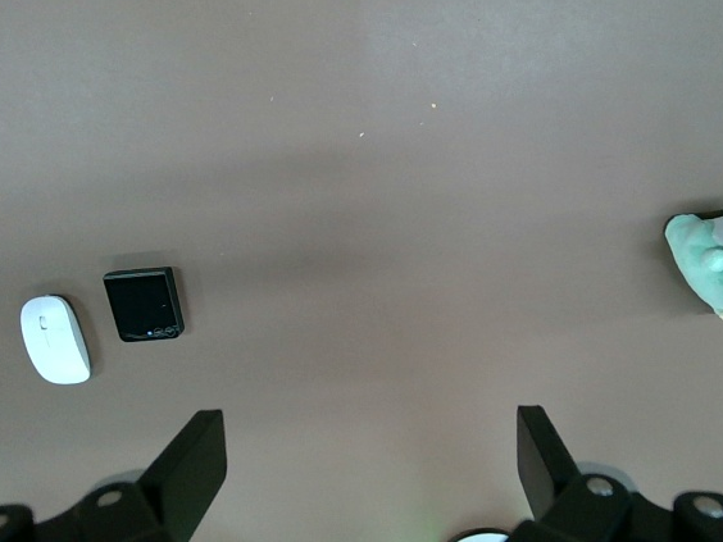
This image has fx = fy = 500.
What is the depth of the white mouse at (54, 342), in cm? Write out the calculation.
Real size ≈ 10.6 cm
Opposite edges: (40, 297), (67, 383)
Apparent size = sqrt((67 - 40)^2 + (383 - 297)^2) = 90 px
Depth = focal length * real size / apparent size = 500 * 10.6 / 90 = 58.9 cm
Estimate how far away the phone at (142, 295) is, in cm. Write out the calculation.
Real size ≈ 8.2 cm
Opposite edges: (137, 269), (151, 338)
Apparent size = sqrt((151 - 137)^2 + (338 - 269)^2) = 70 px
Depth = focal length * real size / apparent size = 500 * 8.2 / 70 = 58.6 cm
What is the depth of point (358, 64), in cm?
49.9
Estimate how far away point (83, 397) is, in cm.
60.0
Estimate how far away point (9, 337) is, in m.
0.577
